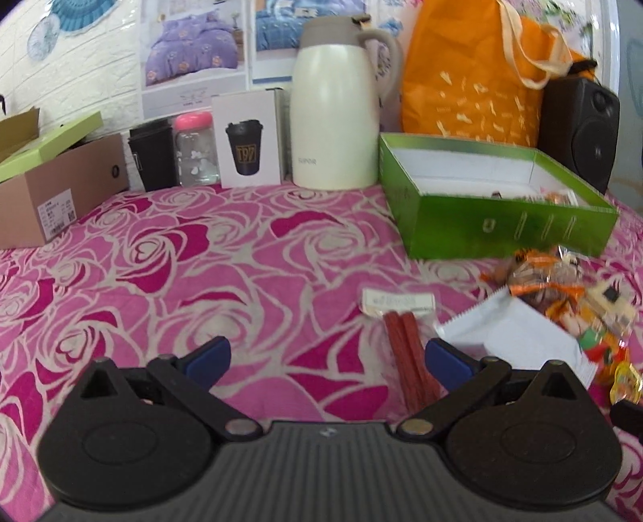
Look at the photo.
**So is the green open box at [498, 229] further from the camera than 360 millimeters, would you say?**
No

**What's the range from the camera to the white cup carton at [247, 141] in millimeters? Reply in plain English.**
392 millimeters, roughly.

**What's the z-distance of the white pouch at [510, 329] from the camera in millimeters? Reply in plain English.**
It's about 160 millimeters away.

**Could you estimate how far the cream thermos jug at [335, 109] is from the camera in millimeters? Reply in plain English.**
Estimated at 349 millimeters.

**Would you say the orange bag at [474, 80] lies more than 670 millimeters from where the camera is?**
No

